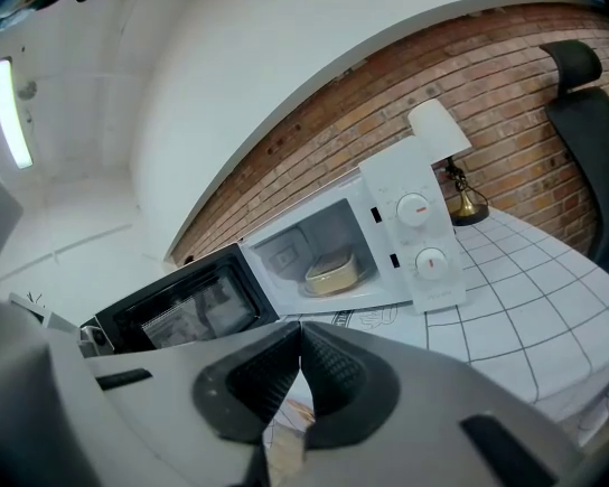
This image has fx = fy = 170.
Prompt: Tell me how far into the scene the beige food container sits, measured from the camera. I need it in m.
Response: Roughly 0.341 meters

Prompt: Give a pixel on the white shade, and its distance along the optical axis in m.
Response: 437,129, 0.343 meters

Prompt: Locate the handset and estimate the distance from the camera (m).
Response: No handset in view, so I can't say.

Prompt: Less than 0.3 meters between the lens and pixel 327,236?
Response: No

